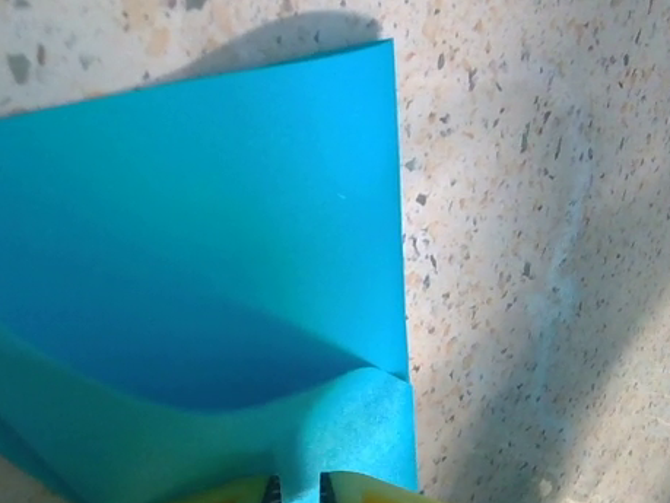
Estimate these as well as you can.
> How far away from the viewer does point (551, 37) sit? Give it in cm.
approx. 12.0 cm
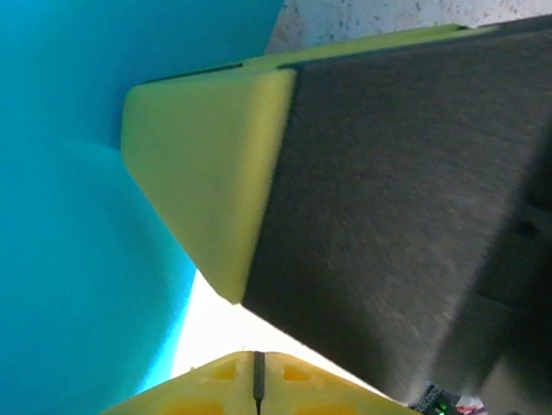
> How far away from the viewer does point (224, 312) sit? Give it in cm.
approx. 13.1 cm
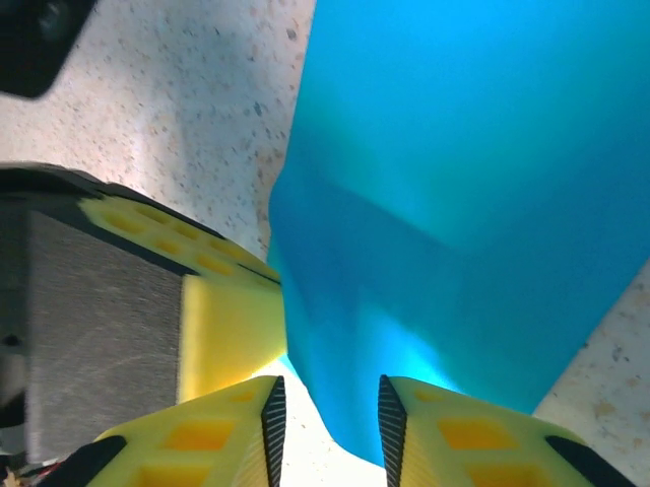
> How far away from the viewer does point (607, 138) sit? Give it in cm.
approx. 7.1 cm
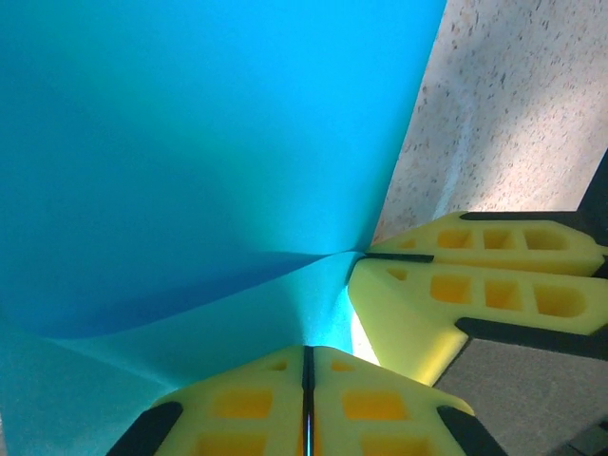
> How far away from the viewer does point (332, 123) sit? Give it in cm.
approx. 8.3 cm
